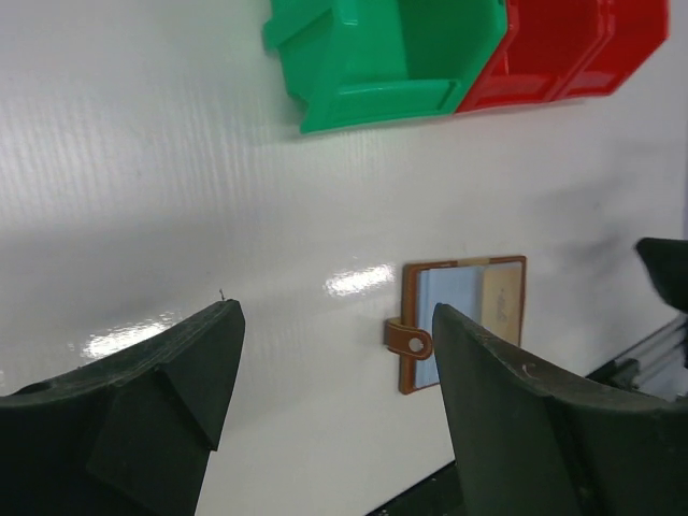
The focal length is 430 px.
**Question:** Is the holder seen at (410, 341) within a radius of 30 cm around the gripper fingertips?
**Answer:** Yes

